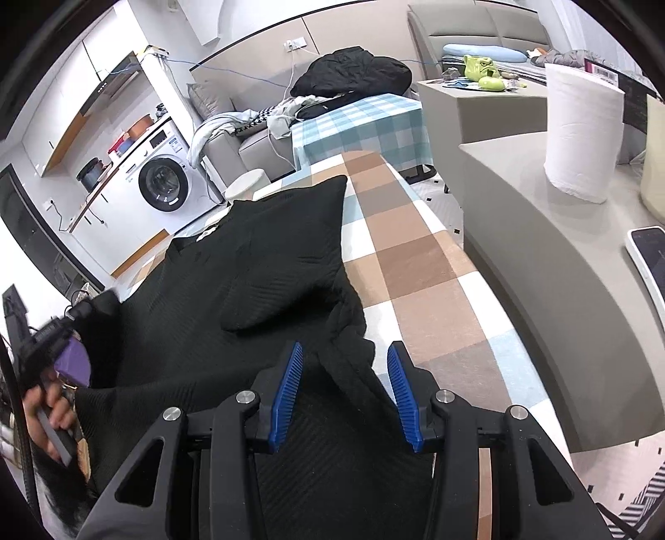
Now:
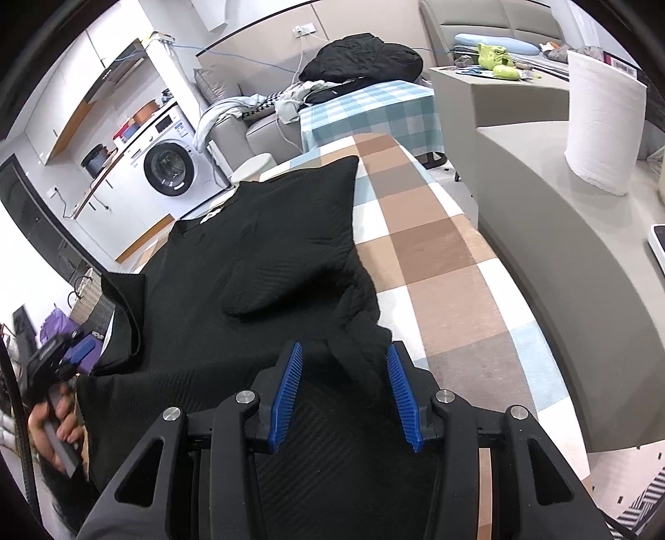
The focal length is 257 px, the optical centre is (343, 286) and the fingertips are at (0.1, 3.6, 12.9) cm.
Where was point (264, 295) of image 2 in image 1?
[260, 311]
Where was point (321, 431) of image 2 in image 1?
[317, 436]
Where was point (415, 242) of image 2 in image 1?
[400, 259]
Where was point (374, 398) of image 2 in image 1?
[362, 407]
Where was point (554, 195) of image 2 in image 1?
[531, 208]
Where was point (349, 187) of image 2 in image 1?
[338, 207]
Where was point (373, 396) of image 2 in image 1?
[361, 406]
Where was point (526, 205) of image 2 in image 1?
[506, 218]
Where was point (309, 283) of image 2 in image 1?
[300, 300]
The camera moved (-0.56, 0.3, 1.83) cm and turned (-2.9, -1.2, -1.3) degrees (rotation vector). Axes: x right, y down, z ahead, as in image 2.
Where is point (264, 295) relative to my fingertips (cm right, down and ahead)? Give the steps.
Same point in image 1: (260, 311)
Lens distortion: small
Corrected for the turn = (260, 311) rotated by (2.9, 1.2, 1.3) degrees = (266, 296)
Shift in x = 266 − 264 = 2 px, too small to triangulate
Depth ≈ 24.9 cm
Right of the camera ≈ -8.0 cm
Down from the camera ≈ 0.9 cm
Offset = (right, down, depth) − fingertips = (-8.0, 0.9, 24.9) − (0.1, 3.6, 12.9) = (-8.1, -2.7, 12.0) cm
Would the fingertips close on that exact spot? no
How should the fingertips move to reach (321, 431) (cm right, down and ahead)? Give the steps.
Same point in image 1: (317, 436)
Lens distortion: too large to triangulate
Depth ≈ 15.1 cm
Right of the camera ≈ -1.5 cm
Down from the camera ≈ 9.7 cm
Offset = (right, down, depth) − fingertips = (-1.5, 9.7, 15.1) − (0.1, 3.6, 12.9) = (-1.6, 6.1, 2.2) cm
Would the fingertips close on that exact spot? no
